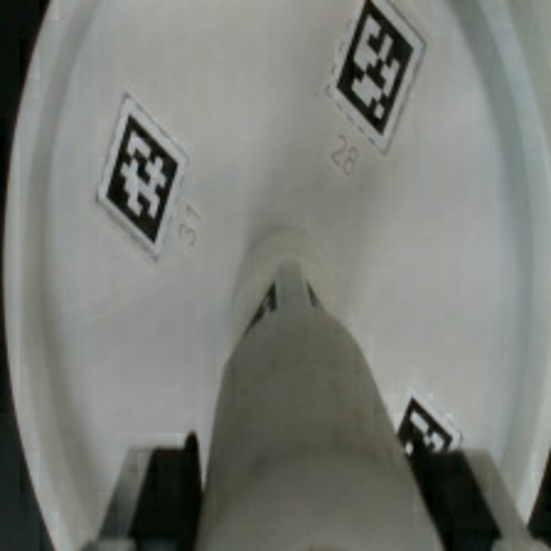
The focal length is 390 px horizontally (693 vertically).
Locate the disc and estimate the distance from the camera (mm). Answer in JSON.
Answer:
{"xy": [222, 148], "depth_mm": 143}

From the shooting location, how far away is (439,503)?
8.0 cm

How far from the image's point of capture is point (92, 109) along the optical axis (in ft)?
0.455

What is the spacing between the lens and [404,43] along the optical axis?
0.457 ft

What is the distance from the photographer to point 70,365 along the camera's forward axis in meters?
0.153

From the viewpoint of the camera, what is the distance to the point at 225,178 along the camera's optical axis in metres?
0.144

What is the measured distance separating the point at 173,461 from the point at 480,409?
4.95 inches

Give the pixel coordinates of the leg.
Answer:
[301,394]

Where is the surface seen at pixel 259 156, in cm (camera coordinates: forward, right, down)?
(14.4, -0.7, -2.4)

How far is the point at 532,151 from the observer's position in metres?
0.134

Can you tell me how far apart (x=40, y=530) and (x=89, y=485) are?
3.1 centimetres

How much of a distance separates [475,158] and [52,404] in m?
0.168

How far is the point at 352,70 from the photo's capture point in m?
0.140

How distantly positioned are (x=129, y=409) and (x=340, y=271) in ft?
0.294

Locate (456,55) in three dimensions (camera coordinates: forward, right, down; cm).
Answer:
(13.9, 6.3, -4.3)

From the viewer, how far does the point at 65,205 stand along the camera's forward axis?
14.3cm
